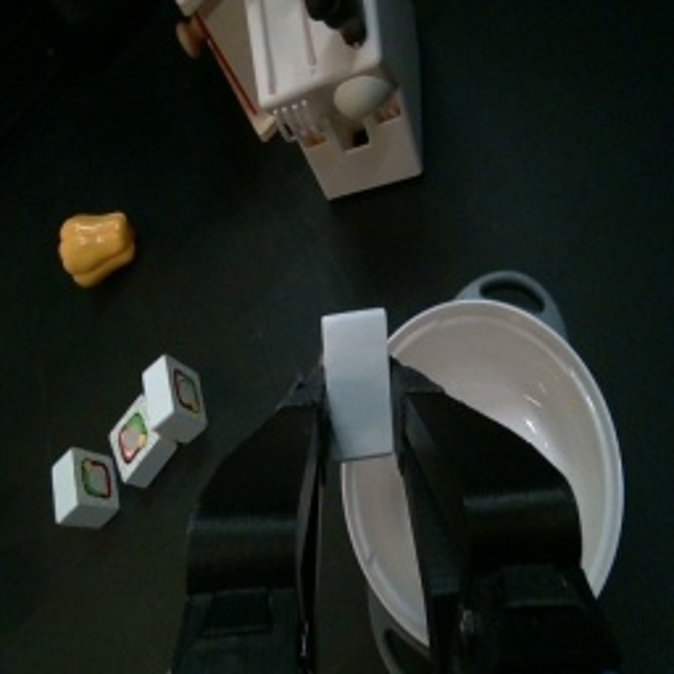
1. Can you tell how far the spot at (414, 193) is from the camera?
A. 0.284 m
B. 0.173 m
A
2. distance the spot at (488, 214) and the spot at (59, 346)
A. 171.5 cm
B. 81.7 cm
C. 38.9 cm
C
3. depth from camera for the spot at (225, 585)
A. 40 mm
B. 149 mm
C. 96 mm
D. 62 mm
D
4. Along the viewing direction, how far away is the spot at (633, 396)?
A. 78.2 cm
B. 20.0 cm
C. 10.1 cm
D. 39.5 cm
B
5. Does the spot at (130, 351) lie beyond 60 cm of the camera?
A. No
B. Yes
A
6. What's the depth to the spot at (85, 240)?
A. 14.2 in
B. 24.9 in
A
